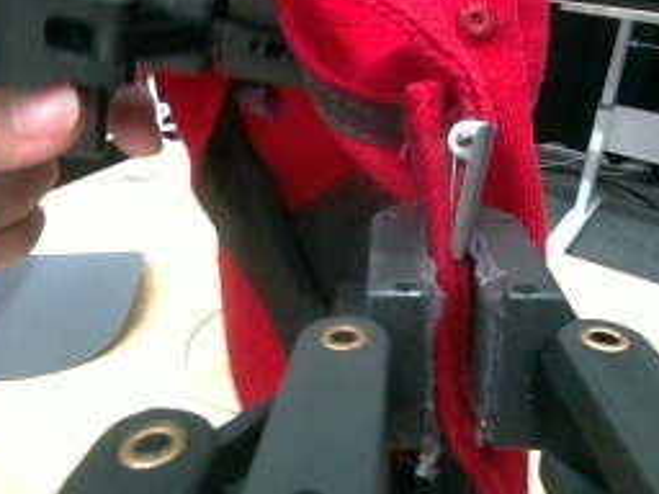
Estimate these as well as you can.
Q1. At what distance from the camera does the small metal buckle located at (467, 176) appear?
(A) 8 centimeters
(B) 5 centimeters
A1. (A)

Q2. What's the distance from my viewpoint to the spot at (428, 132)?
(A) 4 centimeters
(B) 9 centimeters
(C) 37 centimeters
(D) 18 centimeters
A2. (B)

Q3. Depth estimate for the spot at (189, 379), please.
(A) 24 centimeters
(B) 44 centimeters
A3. (B)

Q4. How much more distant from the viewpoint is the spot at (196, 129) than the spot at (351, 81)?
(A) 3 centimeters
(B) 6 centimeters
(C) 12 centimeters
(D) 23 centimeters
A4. (B)

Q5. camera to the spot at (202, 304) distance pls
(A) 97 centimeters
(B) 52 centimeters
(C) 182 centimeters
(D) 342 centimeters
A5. (B)

